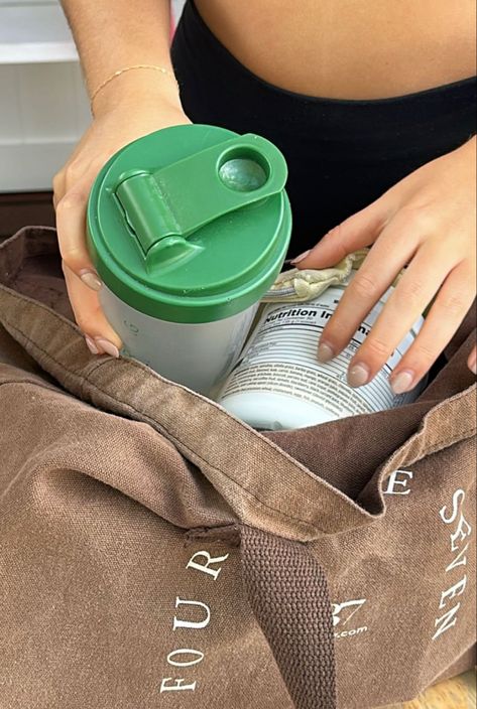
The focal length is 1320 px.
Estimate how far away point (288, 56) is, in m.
0.83
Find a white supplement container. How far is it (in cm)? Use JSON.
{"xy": [299, 374], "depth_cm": 71.9}
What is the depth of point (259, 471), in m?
0.67
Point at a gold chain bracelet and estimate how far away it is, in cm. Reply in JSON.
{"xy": [128, 69], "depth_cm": 78.0}
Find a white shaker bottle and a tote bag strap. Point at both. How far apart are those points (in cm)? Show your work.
White shaker bottle: pixel (189, 246), depth: about 64.6 cm
Tote bag strap: pixel (292, 614), depth: about 65.8 cm
Offset across the image: about 19.1 cm
Depth offset = 65.8 - 64.6 = 1.2 cm
Total distance = sqrt(offset across the image^2 + depth offset^2) = sqrt(19.1^2 + 1.2^2) = 19.1 cm
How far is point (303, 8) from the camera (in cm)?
80.0
